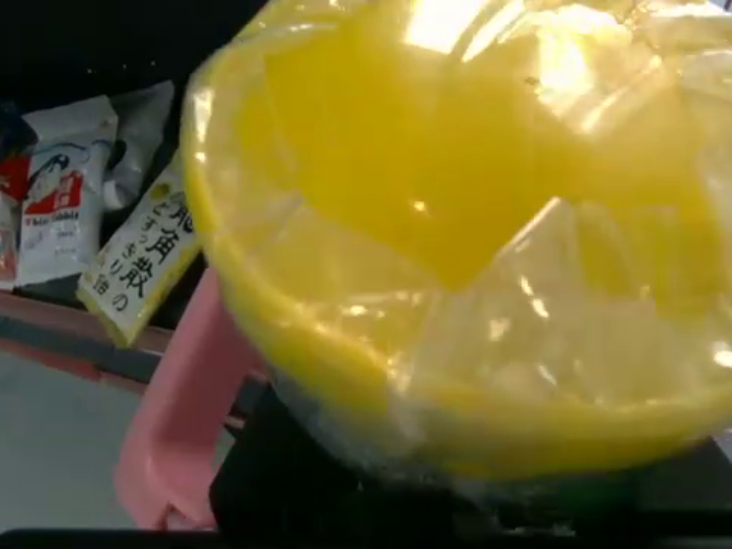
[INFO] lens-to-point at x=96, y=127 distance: 60.8 cm
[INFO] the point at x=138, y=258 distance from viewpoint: 50.4 cm
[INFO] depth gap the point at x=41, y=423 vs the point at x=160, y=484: 105.7 cm
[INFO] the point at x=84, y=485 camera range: 109.0 cm
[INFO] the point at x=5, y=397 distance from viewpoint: 129.4 cm
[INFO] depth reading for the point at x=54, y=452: 115.8 cm
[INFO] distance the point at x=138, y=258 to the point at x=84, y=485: 82.5 cm
